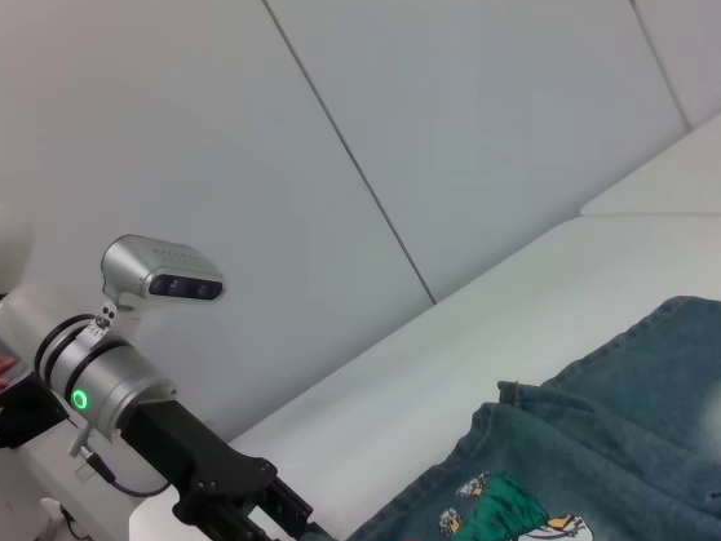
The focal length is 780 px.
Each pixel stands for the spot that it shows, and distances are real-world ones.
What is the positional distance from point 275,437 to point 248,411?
3.51 inches

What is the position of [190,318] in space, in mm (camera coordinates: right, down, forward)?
(-181, 51, 840)

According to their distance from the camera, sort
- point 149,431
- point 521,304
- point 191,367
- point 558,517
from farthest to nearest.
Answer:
1. point 191,367
2. point 521,304
3. point 149,431
4. point 558,517

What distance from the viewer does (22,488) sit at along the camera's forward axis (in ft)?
8.666

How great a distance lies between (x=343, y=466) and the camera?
0.651 m

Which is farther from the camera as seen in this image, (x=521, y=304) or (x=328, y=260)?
(x=328, y=260)

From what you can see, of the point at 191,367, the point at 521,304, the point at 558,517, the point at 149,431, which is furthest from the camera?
the point at 191,367

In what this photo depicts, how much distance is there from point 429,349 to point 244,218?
0.242 metres

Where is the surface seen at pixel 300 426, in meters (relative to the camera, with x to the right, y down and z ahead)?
(-0.060, 0.156, 0.783)

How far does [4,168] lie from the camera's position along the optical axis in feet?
2.505

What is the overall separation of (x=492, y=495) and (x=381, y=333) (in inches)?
16.70

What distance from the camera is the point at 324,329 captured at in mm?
885

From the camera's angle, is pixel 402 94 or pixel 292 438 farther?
pixel 402 94

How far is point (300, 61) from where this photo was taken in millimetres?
830

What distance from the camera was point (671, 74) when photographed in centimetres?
96.1

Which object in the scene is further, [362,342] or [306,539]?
[362,342]

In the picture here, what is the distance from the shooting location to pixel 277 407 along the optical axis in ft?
2.889

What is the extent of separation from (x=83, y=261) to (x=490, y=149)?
0.463 m

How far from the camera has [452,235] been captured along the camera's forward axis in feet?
2.991

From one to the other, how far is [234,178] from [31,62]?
21.8 centimetres

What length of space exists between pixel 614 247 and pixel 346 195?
0.950ft

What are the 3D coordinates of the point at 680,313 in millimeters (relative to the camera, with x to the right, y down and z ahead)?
(235, 31, 574)

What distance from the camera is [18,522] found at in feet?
8.617
